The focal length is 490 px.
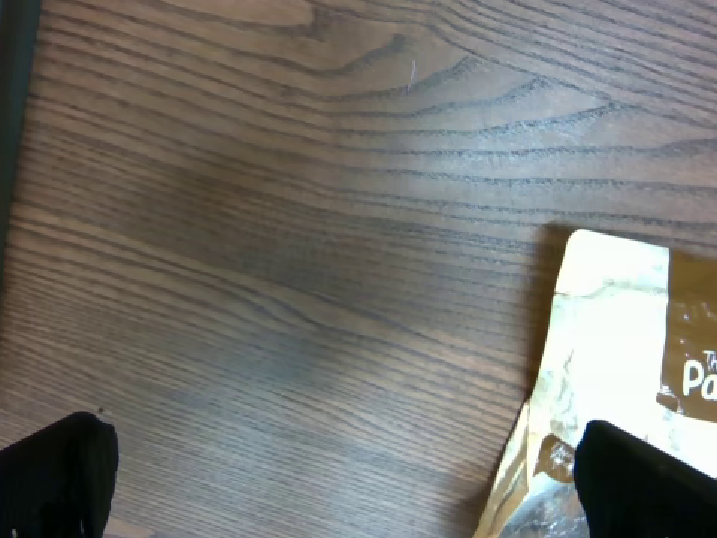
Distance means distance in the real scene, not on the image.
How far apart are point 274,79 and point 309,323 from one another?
0.113 metres

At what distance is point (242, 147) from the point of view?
21.9 cm

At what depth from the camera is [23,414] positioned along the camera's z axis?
0.835 ft

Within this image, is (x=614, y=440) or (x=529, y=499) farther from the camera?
(x=529, y=499)

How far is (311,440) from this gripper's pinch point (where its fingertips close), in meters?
0.168

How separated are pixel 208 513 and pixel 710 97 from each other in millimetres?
317

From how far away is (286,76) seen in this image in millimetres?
211

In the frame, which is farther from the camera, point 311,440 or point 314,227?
point 311,440

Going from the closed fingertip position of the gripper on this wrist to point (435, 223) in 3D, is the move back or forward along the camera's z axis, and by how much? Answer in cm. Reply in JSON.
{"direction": "forward", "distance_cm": 12.9}

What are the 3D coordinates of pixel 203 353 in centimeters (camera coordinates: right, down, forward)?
(-7.8, 4.3, 24.2)

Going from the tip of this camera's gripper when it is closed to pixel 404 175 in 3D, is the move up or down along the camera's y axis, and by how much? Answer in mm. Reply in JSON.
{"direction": "up", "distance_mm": 76}

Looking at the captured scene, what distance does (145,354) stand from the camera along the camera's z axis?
24.4cm

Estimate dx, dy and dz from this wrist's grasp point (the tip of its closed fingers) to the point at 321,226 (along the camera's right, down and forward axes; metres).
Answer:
(-0.013, -0.054, 0.131)

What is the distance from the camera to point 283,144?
21.8 centimetres

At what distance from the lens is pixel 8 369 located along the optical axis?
9.78 inches

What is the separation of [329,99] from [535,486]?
204 mm

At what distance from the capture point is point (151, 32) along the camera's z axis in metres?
0.209

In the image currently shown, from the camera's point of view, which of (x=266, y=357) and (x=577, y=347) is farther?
(x=266, y=357)

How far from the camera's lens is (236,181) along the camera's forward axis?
22.2 cm

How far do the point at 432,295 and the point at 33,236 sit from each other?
196 millimetres

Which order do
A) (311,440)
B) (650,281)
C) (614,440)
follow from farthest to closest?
(311,440), (650,281), (614,440)

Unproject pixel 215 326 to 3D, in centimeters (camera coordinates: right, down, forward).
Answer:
(-7.1, 2.9, 23.9)

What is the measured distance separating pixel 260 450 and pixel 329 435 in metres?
0.038

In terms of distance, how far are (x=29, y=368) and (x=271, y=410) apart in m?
0.130

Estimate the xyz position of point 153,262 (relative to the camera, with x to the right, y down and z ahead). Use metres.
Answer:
(-0.100, -0.003, 0.232)

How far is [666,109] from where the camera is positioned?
0.210 m

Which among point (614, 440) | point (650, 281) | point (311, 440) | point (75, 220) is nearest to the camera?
point (614, 440)
